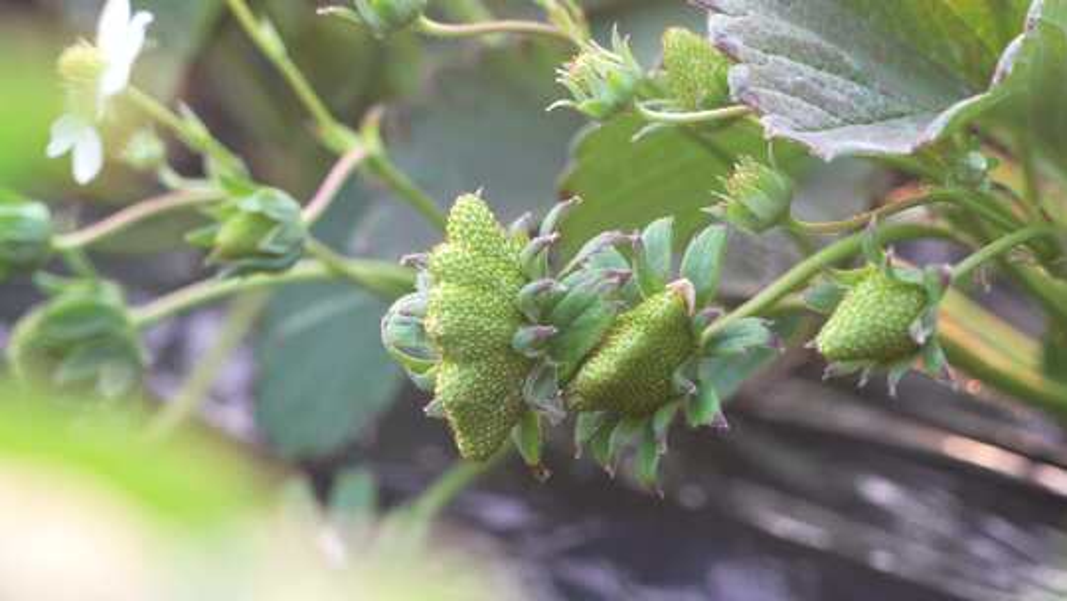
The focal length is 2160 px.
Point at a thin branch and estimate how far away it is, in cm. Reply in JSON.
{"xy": [135, 216], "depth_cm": 29.0}
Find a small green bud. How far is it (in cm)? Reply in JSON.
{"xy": [80, 341], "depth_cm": 28.5}
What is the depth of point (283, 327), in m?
0.39
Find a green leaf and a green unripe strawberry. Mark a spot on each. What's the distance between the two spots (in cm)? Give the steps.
Green leaf: at (649, 176), depth ≈ 27.4 cm
Green unripe strawberry: at (477, 329), depth ≈ 21.3 cm
Offset across the image ≈ 2.7 cm
Depth offset = 27.4 − 21.3 = 6.1 cm
Straight-line distance = √(offset across the image² + depth offset²) = √(2.7² + 6.1²) = 6.7 cm
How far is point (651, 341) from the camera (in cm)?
21.4
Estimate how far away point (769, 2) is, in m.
0.23
